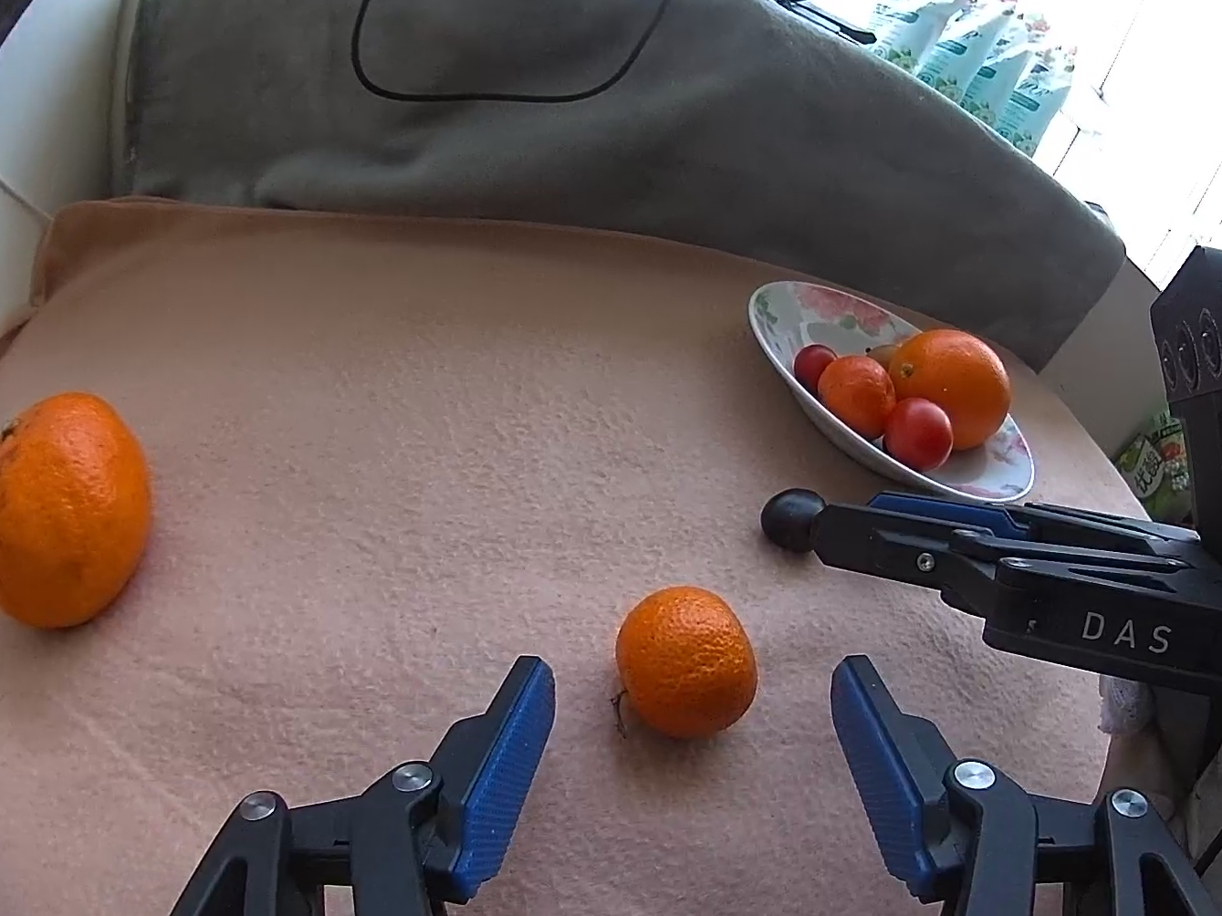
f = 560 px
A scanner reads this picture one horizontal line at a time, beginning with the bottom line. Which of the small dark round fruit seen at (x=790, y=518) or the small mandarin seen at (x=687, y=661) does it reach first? the small mandarin
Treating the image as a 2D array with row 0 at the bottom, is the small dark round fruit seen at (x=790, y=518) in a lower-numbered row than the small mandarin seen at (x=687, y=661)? no
